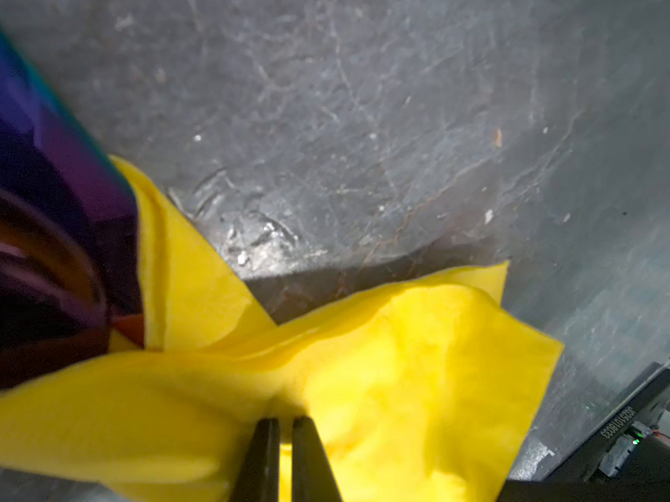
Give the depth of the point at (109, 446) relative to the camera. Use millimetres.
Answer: ~64 mm
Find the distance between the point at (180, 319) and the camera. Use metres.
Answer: ~0.068 m
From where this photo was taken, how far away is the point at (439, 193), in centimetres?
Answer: ~10.9 cm
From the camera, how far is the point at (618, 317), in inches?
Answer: ~9.7 in
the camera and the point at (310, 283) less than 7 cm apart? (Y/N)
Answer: N
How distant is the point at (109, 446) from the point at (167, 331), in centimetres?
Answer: ~2.3 cm
